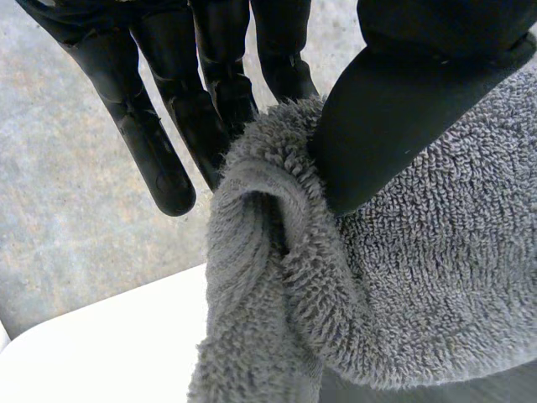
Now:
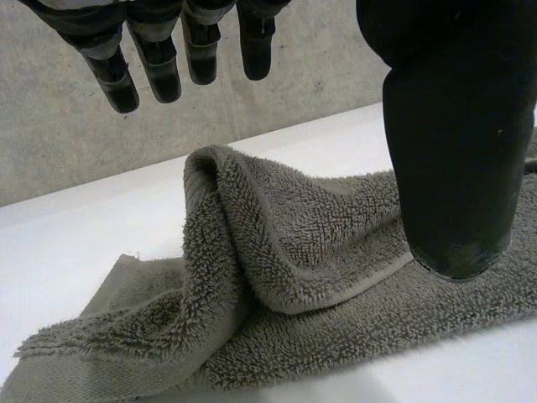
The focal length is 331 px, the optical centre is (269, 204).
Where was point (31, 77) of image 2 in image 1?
[106, 192]
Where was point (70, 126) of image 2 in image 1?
[137, 232]
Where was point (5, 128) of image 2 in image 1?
[81, 239]
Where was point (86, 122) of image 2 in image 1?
[150, 227]
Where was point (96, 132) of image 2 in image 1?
[160, 235]
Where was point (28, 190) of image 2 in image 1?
[98, 293]
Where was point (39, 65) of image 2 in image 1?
[113, 182]
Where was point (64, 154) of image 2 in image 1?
[130, 258]
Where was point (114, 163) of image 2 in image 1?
[175, 262]
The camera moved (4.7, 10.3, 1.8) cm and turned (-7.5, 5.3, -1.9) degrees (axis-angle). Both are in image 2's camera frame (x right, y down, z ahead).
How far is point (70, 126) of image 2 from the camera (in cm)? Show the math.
In image 1: (137, 232)
Lens distortion: small
Without the rotation = (137, 232) rotated by (7.5, -5.3, 1.9) degrees = (100, 184)
Shift in y = 184 - 126 = 58 px
Pixels from centre = 184 - 204 = -20 px
Depth = (focal length * move down - pixels from centre * move ahead) / shift = (331 * 10.3 - (-20) * 1.8) / 58 = (3409.3 - (-36)) / 58 = 3445.3 / 58 = 59.4 cm
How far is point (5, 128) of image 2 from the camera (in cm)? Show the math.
In image 1: (81, 239)
Lens distortion: small
Without the rotation = (81, 239) rotated by (7.5, -5.3, 1.9) degrees = (39, 189)
Shift in y = 189 - 128 = 61 px
Pixels from centre = 189 - 204 = -15 px
Depth = (focal length * move down - pixels from centre * move ahead) / shift = (331 * 10.3 - (-15) * 1.8) / 61 = (3409.3 - (-27)) / 61 = 3436.3 / 61 = 56.3 cm
